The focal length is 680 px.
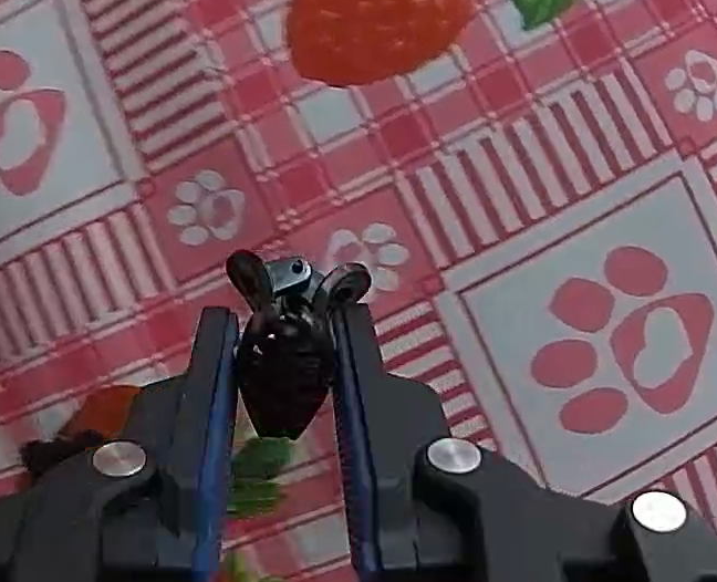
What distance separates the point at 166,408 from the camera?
0.286ft

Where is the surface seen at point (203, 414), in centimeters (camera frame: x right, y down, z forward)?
(-2.0, 1.6, 8.6)

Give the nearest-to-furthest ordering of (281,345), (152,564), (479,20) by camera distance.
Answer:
(152,564) → (281,345) → (479,20)

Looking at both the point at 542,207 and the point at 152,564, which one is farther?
the point at 542,207

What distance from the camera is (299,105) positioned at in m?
0.163

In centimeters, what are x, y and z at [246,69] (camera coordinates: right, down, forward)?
(-2.8, -5.6, 16.3)

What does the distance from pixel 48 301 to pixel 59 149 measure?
4.1cm

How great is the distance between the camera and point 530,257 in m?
0.161

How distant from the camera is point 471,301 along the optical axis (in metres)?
0.162

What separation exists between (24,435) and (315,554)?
0.085 meters

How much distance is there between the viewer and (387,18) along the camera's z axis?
16.1 centimetres

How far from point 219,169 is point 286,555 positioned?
10.1cm

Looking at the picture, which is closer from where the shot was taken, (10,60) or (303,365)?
(303,365)

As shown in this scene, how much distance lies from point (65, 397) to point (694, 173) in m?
0.173

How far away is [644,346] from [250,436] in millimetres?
99

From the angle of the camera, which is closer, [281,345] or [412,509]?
[412,509]

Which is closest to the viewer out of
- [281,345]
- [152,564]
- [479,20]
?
[152,564]

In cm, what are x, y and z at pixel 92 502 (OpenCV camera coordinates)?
(-2.8, 2.5, 6.9)

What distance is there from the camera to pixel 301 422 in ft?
0.415

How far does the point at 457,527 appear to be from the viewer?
7.6 centimetres

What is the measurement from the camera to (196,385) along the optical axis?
9.2cm

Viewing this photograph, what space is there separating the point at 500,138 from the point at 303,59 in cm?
5.3

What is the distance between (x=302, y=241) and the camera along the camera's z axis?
0.164m
